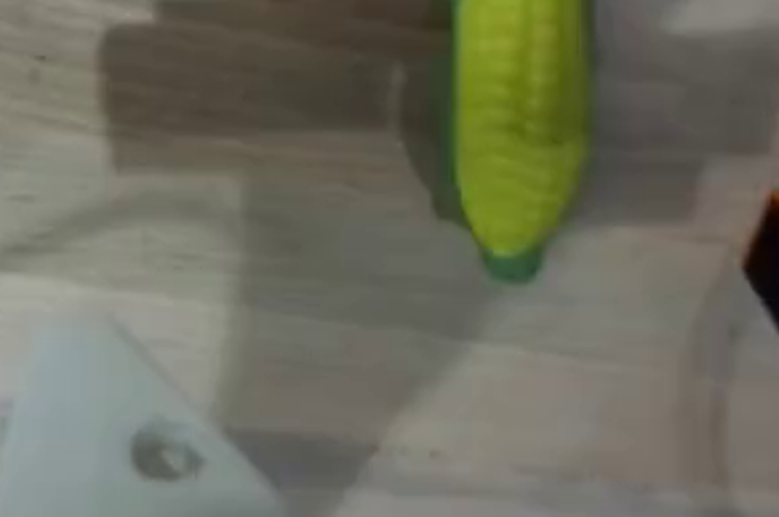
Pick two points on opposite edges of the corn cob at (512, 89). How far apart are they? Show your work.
True span ≈ 3.1 cm
Opposite edges: (453, 87), (591, 93)
Span in the image = √((591 - 453)² + (93 - 87)²) = 138 px
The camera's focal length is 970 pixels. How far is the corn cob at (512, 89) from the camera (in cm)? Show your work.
Distance from the camera = focal length × true span / span in the image = 970 × 3.1 / 138 = 21.8 cm
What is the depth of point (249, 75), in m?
0.24
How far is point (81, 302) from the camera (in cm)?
26.3
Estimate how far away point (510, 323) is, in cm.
27.8
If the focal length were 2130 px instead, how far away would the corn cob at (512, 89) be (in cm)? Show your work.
Distance from the camera = focal length × true span / span in the image = 2130 × 3.1 / 138 = 47.8 cm
